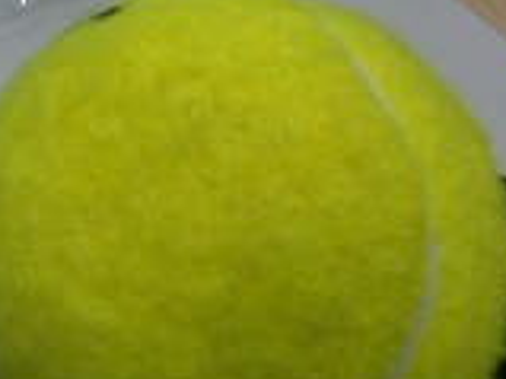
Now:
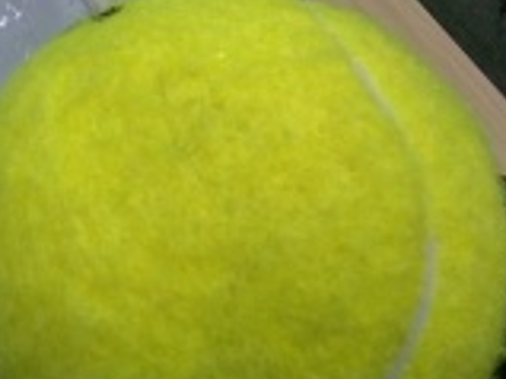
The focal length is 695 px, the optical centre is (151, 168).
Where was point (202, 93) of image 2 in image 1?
moved
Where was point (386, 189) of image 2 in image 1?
moved
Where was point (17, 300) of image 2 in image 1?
moved
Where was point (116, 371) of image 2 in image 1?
moved
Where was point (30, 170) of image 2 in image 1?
moved
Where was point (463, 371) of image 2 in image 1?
on the gripper
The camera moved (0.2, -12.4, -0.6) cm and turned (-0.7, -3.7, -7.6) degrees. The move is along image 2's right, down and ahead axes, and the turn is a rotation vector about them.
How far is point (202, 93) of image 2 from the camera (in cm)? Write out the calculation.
Match in image 1: it moved, so can't triangulate
Depth by eye: about 6.7 cm
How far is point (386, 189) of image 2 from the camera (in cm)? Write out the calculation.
Match in image 1: it moved, so can't triangulate
Depth by eye: about 6.4 cm
